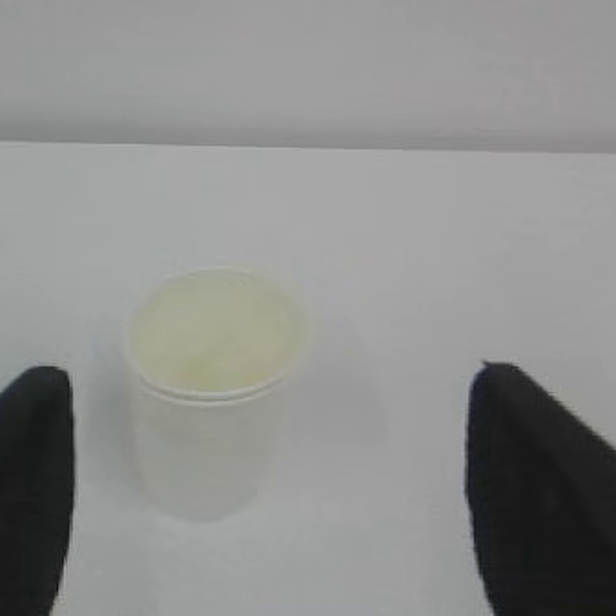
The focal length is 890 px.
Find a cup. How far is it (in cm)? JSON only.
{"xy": [214, 343], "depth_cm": 37.4}
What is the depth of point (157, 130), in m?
0.598
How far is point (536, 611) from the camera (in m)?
0.092
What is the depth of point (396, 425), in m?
0.416
